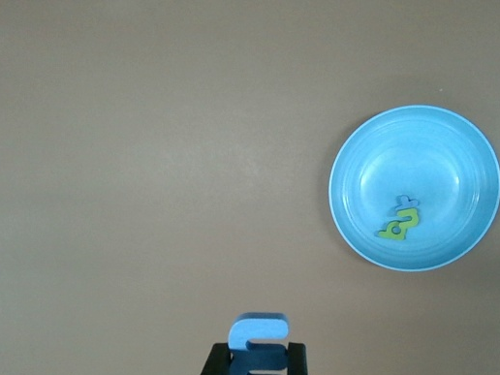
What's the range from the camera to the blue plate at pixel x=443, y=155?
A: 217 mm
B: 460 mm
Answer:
B
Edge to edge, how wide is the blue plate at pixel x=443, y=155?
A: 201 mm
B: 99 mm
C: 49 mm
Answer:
A
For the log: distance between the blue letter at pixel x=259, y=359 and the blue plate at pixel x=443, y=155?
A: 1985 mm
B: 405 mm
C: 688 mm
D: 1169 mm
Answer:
B
